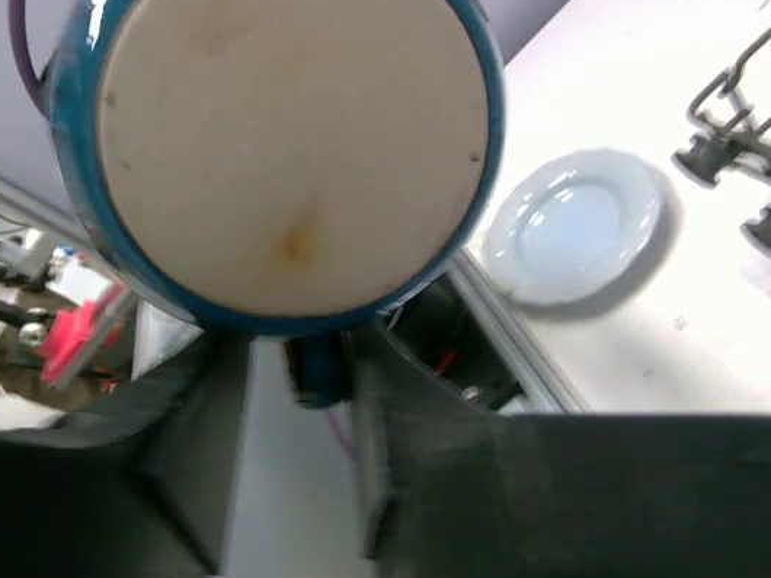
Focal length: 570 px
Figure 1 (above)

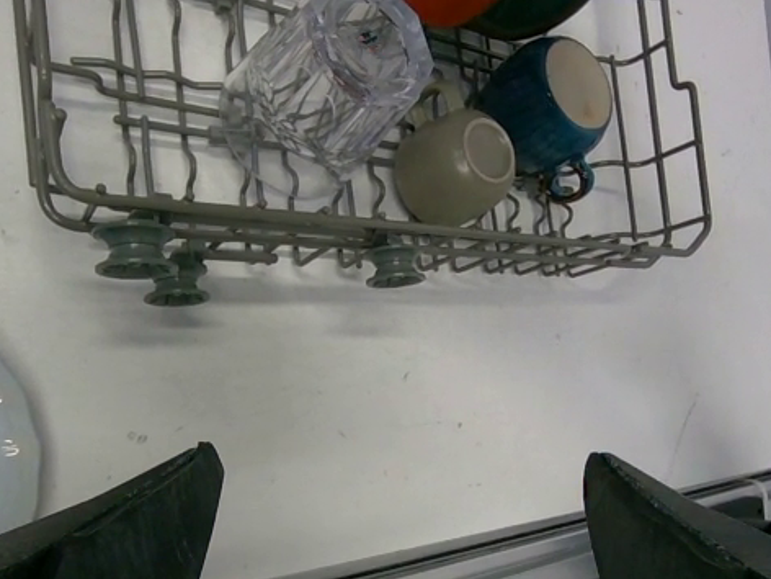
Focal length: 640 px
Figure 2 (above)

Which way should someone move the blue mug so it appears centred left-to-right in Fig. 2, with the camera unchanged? left
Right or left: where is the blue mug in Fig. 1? left
